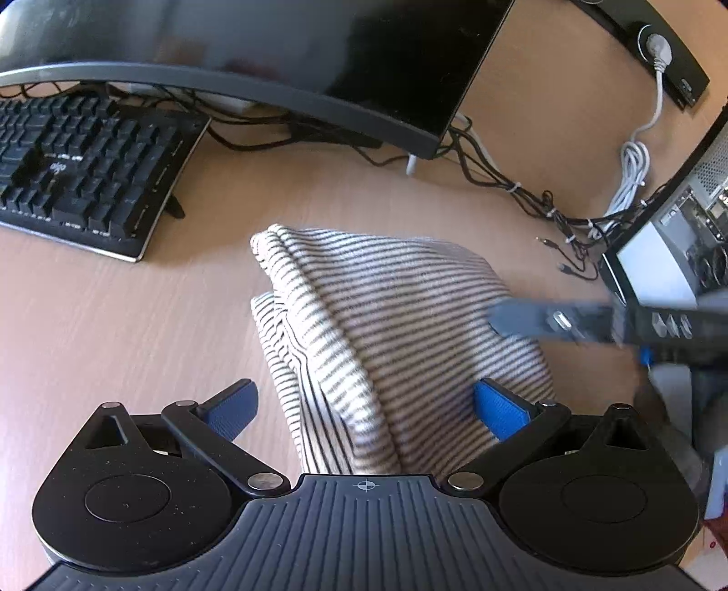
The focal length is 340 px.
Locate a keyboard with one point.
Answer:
[82, 168]

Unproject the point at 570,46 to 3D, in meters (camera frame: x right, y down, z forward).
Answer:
(0.252, -0.315, 0.279)

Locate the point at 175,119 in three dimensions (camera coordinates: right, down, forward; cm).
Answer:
(-17.0, -15.3, 22.5)

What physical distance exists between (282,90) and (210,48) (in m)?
0.071

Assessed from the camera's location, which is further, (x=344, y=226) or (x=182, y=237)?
(x=344, y=226)

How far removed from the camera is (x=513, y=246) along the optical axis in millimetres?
379

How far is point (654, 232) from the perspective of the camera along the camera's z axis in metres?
0.361

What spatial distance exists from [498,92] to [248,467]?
0.461 metres

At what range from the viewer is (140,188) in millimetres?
187

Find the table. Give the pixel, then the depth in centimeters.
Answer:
(114,318), 17.0 centimeters

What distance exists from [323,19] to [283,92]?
6.2 centimetres

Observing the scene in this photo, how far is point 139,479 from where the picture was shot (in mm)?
50

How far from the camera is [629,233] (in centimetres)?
41.0

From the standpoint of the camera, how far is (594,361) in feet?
1.032

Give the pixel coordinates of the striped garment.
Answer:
(387, 318)

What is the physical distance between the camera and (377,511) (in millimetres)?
52

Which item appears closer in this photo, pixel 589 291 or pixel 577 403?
pixel 577 403

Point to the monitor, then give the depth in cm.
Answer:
[273,59], 18.6 cm

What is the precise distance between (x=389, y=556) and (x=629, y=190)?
0.594 metres

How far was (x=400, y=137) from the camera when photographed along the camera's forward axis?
21.9cm

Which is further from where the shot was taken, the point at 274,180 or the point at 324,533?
the point at 274,180
